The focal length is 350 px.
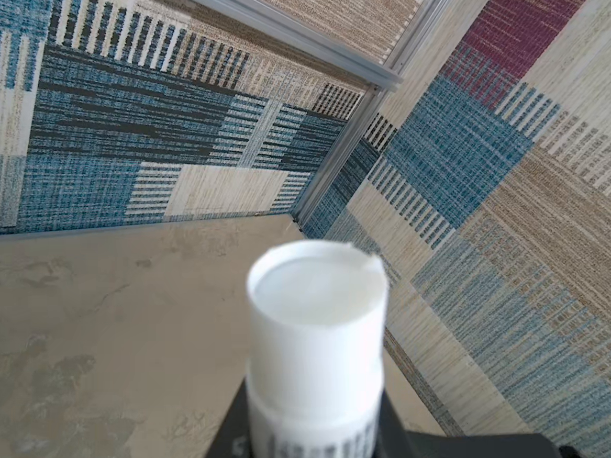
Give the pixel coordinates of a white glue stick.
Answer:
(315, 312)

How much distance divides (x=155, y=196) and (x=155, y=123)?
13.6 cm

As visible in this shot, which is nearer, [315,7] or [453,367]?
[315,7]

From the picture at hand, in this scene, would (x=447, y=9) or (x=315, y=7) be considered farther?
(x=447, y=9)

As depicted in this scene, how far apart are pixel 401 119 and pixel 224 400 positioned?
0.57 m

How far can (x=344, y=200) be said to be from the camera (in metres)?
0.83

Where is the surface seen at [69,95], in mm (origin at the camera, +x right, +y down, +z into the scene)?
(-285, -153, 420)

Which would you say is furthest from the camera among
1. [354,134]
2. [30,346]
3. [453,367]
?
[354,134]

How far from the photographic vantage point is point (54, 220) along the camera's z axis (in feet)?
1.73

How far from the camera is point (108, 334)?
45.8 cm

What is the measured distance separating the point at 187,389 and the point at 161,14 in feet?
1.42

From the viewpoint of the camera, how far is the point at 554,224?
55.0cm

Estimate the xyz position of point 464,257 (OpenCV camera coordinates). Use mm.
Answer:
(294, 47, 654)

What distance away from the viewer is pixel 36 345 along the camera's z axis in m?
0.41

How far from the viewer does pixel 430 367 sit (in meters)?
0.72

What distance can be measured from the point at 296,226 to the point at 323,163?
15.5cm

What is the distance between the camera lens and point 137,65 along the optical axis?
0.44 m

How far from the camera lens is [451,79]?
63.4 centimetres
